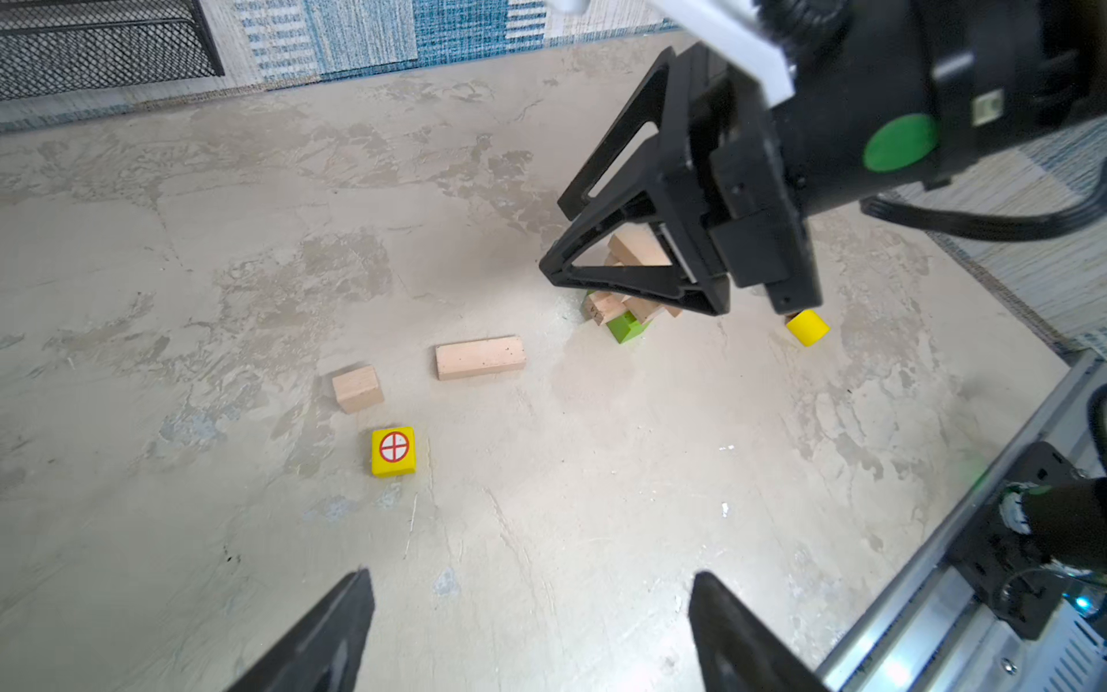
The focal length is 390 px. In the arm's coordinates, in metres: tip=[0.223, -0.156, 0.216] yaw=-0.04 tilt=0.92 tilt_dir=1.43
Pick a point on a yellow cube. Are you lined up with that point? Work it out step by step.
Yellow cube: pixel (394, 443)
Where the gripper would land if it went straight down: (489, 542)
Gap right in the picture: about -0.073 m
Gap up in the picture: about 0.062 m
Picture right, in the arm's axes = (cos(yaw), sin(yaw)) = (cos(-0.04), sin(-0.04)) = (0.999, -0.040)
Picture up, in the arm's axes = (-sin(yaw), cos(yaw)) = (0.040, 0.999)
Move = gap right * picture right + gap up * picture up = -0.073 * (0.999, -0.040) + 0.062 * (0.040, 0.999) = (-0.070, 0.065) m
New position = tip + move = (0.223, -0.156) + (-0.070, 0.065) = (0.153, -0.091) m
Length of the move = sqrt((-0.070)^2 + 0.065^2) = 0.096 m
Lined up (within 0.02 m)? 0.096 >= 0.02, so no
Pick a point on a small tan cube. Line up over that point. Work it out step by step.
Small tan cube: pixel (359, 392)
Where the gripper would land if it went straight down: (489, 542)
Gap right in the picture: about -0.100 m
Gap up in the picture: about 0.094 m
Picture right, in the arm's axes = (cos(yaw), sin(yaw)) = (cos(-0.04), sin(-0.04)) = (0.999, -0.040)
Picture up, in the arm's axes = (-sin(yaw), cos(yaw)) = (0.040, 0.999)
Move = gap right * picture right + gap up * picture up = -0.100 * (0.999, -0.040) + 0.094 * (0.040, 0.999) = (-0.096, 0.098) m
New position = tip + move = (0.223, -0.156) + (-0.096, 0.098) = (0.127, -0.058) m
Length of the move = sqrt((-0.096)^2 + 0.098^2) = 0.137 m
Lined up already (within 0.02 m)? 0.137 >= 0.02, so no
